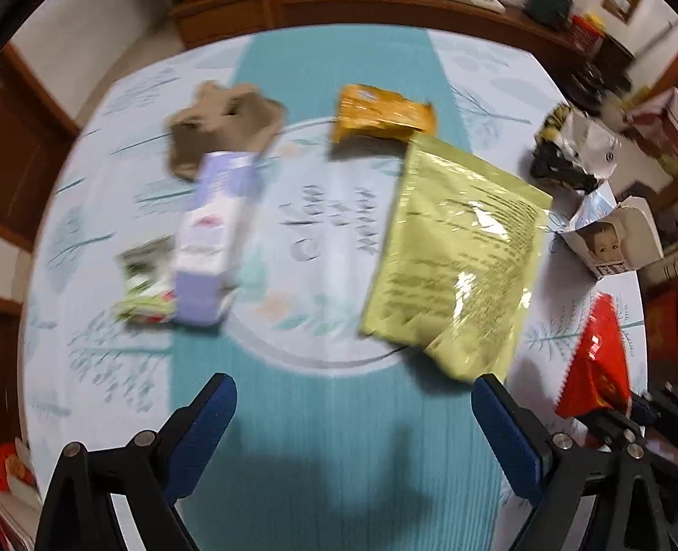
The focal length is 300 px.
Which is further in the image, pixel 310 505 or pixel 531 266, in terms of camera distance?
pixel 531 266

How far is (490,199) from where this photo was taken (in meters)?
0.177

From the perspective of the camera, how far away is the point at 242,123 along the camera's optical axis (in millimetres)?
198

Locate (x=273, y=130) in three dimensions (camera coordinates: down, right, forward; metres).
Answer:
(-0.120, -0.054, 0.221)

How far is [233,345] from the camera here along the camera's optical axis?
0.579 feet

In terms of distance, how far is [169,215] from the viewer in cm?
20.7

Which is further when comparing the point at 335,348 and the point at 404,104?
the point at 404,104

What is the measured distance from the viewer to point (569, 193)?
203 mm

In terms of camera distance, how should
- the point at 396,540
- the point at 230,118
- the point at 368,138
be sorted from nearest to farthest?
the point at 396,540 < the point at 230,118 < the point at 368,138

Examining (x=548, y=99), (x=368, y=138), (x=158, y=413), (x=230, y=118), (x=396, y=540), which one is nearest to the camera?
(x=396, y=540)

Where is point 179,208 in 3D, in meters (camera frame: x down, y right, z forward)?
(-0.054, -0.127, 0.209)

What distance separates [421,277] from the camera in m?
0.170

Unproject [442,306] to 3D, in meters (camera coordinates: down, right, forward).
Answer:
(0.017, 0.059, 0.163)

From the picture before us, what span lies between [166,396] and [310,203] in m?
0.168

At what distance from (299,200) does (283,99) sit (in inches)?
4.72

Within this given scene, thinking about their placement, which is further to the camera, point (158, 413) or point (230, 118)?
point (230, 118)

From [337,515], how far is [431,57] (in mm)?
429

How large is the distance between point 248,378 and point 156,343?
76mm

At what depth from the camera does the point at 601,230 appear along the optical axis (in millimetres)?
137

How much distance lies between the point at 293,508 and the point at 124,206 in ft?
0.910

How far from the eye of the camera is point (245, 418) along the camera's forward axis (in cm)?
16.3

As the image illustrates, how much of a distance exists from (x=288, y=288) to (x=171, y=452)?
0.131 meters

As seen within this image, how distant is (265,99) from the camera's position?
0.209 m
